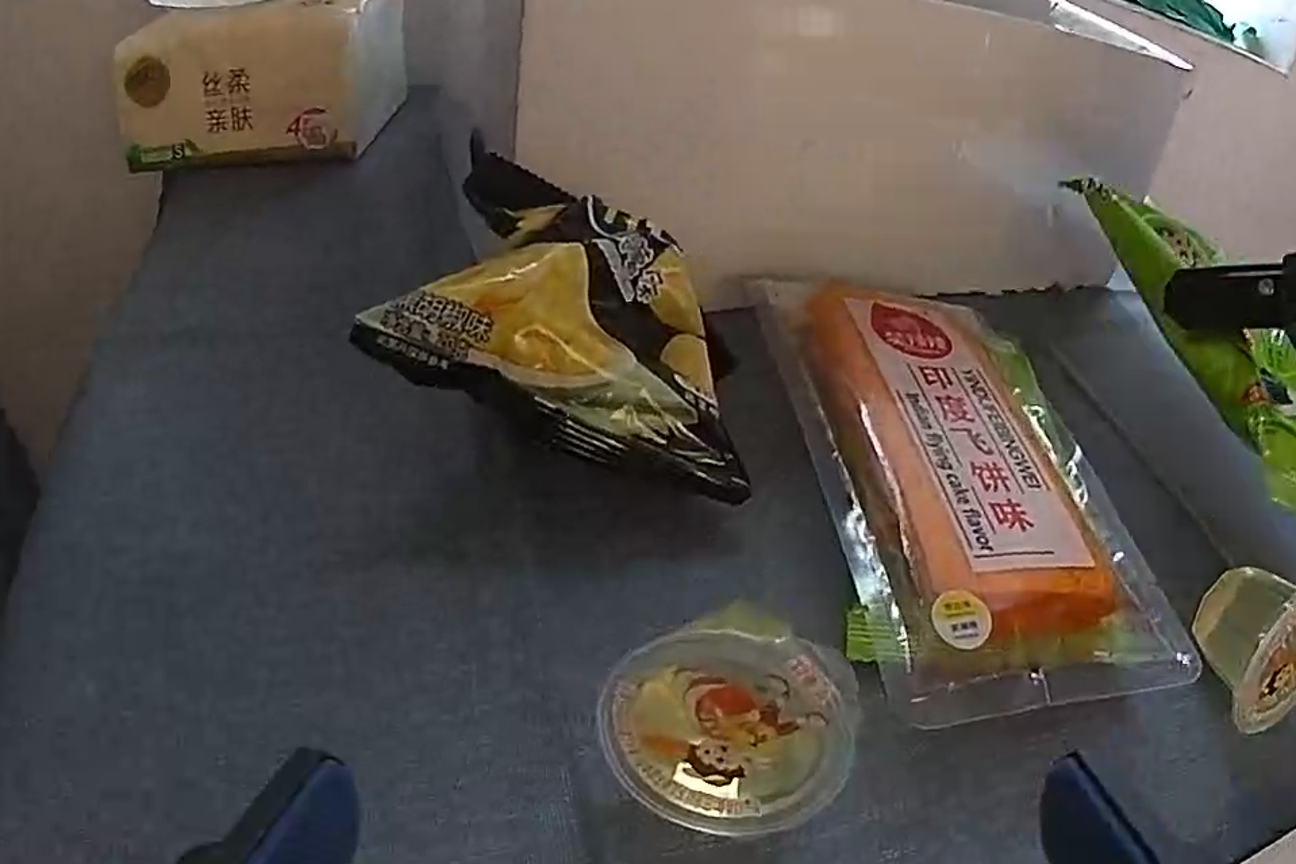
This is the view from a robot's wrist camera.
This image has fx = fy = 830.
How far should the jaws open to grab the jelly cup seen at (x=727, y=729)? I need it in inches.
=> 2.0 in
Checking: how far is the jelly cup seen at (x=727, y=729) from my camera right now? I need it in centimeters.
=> 15.5 cm
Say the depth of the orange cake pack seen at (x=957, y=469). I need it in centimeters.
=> 20.1 cm
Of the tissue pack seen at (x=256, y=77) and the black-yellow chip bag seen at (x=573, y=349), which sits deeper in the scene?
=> the tissue pack
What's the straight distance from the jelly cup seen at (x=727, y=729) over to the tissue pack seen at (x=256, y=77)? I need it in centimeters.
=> 35.3 cm
